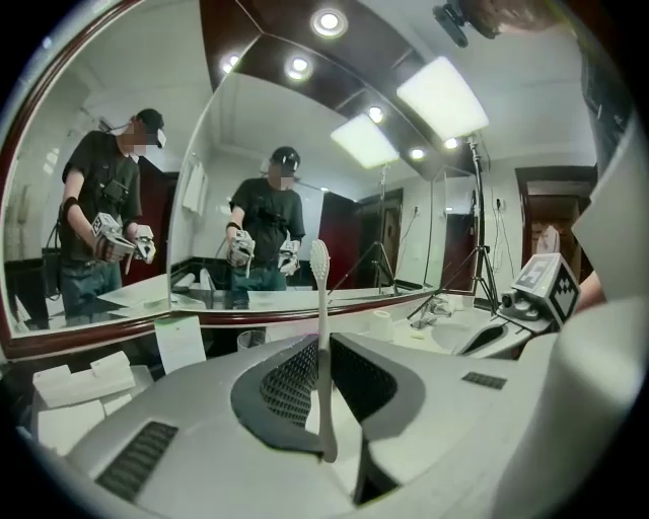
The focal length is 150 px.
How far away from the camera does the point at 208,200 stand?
133.7 cm

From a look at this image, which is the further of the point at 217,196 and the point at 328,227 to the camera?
the point at 328,227

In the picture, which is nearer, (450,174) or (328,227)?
(450,174)

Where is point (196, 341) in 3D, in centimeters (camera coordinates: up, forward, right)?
(-17.4, 24.2, -26.1)

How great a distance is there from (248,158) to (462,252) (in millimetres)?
2442

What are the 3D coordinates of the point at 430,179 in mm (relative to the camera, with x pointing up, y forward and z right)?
(812, 1291, 1132)

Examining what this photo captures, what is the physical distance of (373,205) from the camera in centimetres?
213.4

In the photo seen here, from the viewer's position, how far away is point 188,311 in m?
0.27

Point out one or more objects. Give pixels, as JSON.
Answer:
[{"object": "white toothbrush", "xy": [320, 334]}]

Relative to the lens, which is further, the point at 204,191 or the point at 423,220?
the point at 423,220

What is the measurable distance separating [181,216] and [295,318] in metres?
1.13

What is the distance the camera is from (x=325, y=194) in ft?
6.42

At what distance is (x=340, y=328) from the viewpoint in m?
0.50

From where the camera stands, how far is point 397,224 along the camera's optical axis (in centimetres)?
170.9

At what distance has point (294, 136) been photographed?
129.4cm

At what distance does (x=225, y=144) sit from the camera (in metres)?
1.31

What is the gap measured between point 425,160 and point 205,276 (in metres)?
2.07

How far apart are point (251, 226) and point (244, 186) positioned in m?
0.29
